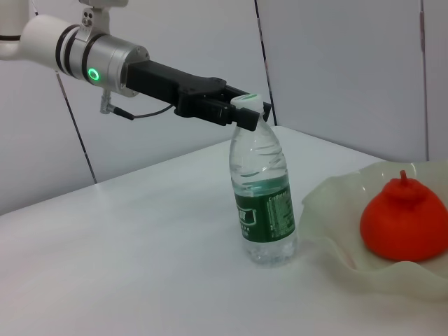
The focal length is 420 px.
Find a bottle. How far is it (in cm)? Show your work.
Pixel: (259, 171)
Edges: (246, 95), (274, 264)
Size in the image = √((274 - 246)² + (264 - 95)²) = 171 px
Physical size ≈ 18.6 cm
Depth = focal length × physical size / size in the image = 420 × 18.6 / 171 = 45.7 cm
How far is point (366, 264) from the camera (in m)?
0.43
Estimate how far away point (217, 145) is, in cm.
92.1
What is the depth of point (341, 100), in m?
0.73
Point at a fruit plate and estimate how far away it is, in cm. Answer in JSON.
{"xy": [334, 206], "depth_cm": 48.8}
